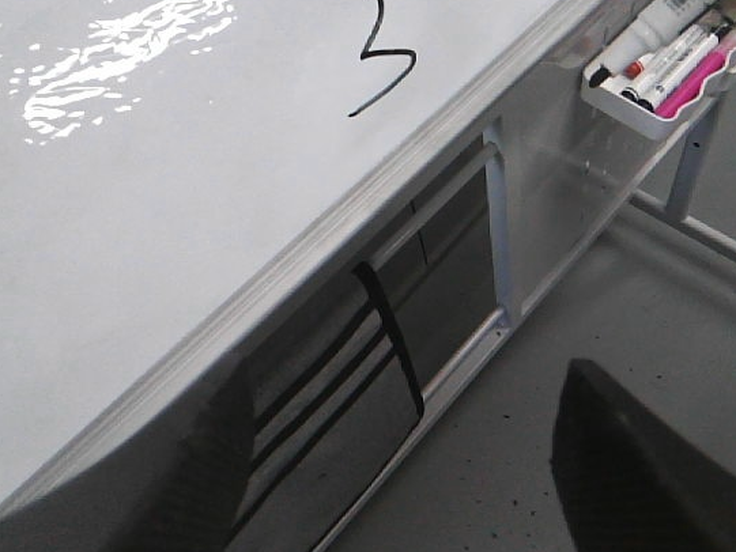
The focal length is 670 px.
[INFO] Vertical direction from the gripper axis to the whiteboard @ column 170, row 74 in wrist view: up
[INFO] the whiteboard offset from gripper (L/R) (inches; positive means left): 3.9
[INFO] forward distance from fingertips along the approach axis to the whiteboard (inches): 7.8
